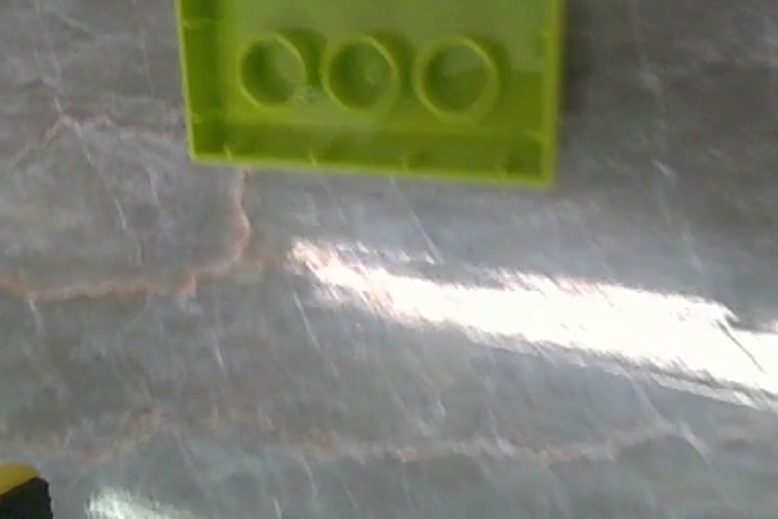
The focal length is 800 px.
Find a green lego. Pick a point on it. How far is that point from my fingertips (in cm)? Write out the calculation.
Where the fingertips would meet: pixel (445, 502), depth ~ 9.3 cm
Green lego: pixel (404, 76), depth ~ 12.9 cm
Forward = object depth - fingertip depth = 12.9 - 9.3 = 3.6 cm
Right of the fingertips ~ -0.6 cm
Down from the fingertips ~ -5.6 cm
Total distance = sqrt(forward**2 + right**2 + down**2) = sqrt(3.6**2 + (-0.6)**2 + (-5.6)**2) = 6.7 cm
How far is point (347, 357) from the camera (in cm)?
16.0
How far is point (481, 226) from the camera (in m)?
0.144
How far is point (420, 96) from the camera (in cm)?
12.8
